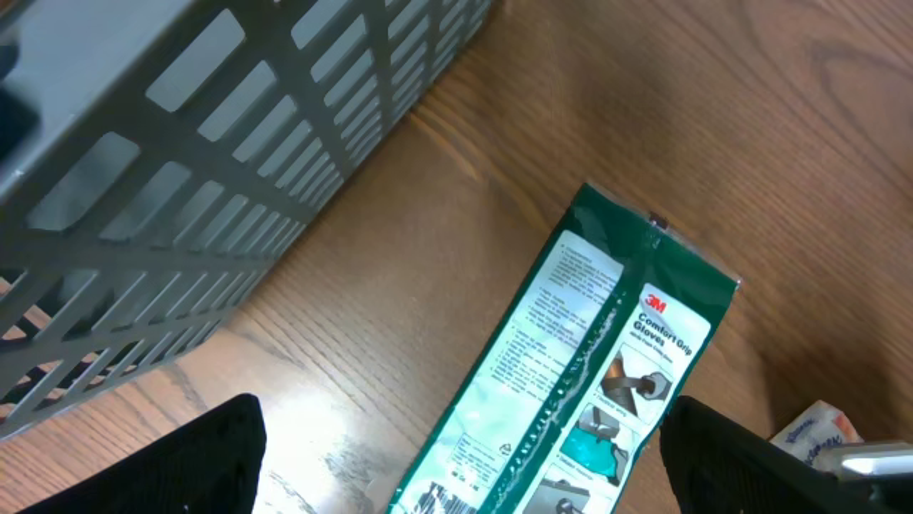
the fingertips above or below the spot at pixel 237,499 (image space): above
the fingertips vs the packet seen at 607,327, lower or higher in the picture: lower
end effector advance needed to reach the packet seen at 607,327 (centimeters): 20
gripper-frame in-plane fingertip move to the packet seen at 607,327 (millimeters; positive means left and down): (-104, 116)
